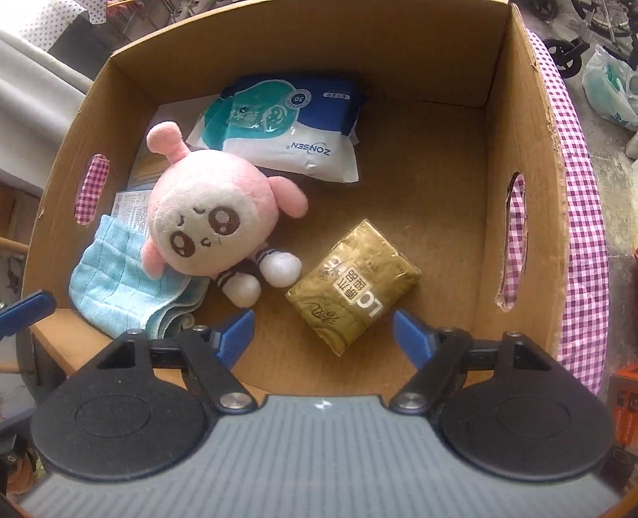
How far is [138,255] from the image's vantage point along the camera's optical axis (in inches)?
9.36

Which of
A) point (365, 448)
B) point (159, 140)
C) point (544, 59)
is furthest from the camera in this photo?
point (544, 59)

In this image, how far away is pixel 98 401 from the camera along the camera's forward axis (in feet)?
0.16

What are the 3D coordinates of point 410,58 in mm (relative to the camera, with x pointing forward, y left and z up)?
(189, -68, 146)

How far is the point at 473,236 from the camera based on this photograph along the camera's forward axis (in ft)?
0.66

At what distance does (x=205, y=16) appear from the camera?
17.4 cm

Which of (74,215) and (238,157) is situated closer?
(238,157)

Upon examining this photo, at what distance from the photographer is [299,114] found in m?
0.21

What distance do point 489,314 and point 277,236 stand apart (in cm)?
16.8

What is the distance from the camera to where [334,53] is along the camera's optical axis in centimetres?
20.3

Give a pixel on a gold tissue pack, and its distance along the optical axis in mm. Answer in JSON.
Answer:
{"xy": [355, 287], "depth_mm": 183}

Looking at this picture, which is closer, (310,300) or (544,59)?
(310,300)

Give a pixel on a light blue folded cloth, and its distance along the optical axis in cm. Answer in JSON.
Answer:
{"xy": [119, 287], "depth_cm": 23.6}

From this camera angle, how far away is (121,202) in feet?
0.94

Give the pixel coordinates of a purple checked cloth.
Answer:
(582, 223)

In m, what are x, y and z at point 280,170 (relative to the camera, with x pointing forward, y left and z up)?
(0.235, 0.034, 0.063)

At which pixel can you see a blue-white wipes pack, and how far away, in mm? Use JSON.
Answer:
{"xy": [287, 120], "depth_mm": 215}

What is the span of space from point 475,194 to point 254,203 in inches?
6.46

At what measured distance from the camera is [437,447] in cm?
4.6

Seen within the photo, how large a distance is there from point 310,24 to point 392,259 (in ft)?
0.59

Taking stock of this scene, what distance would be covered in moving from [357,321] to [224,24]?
24.9 cm

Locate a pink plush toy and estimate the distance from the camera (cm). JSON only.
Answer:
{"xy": [203, 223], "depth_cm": 18.8}

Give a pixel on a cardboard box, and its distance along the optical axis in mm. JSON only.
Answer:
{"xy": [518, 100], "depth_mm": 131}
